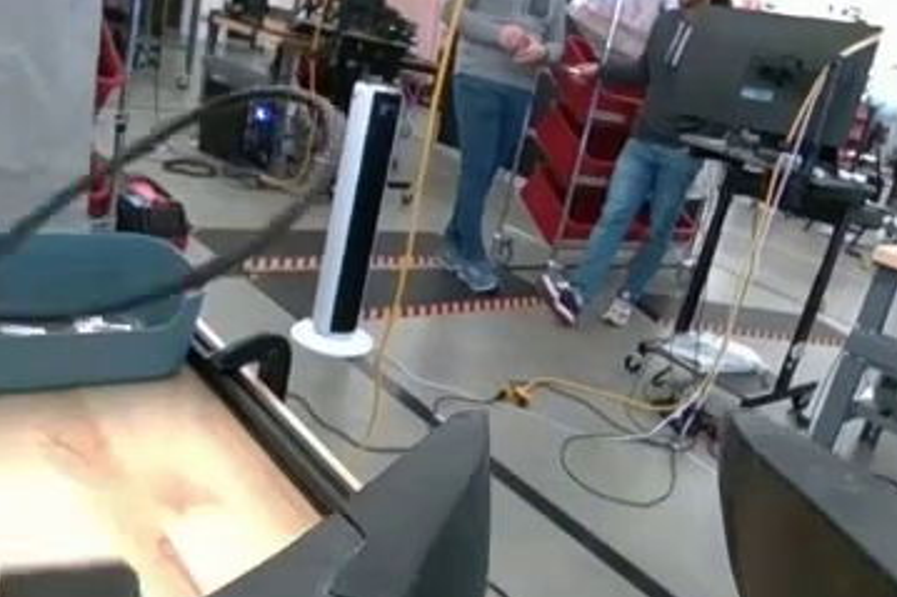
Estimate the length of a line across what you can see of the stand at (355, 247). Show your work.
Actual size ≈ 95.4 cm
Endpoints: (327, 355), (397, 89)
Size in pixels = √((397 − 327)² + (355 − 89)²) = 275 px
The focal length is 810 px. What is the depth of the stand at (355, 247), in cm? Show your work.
Distance = focal length × actual size / size in pixels = 810 × 95.4 / 275 = 281.0 cm
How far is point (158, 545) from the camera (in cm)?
46.8
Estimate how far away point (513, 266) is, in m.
4.368
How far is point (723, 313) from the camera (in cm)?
375.3
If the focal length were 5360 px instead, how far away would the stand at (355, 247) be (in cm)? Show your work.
Distance = focal length × actual size / size in pixels = 5360 × 95.4 / 275 = 1859.4 cm
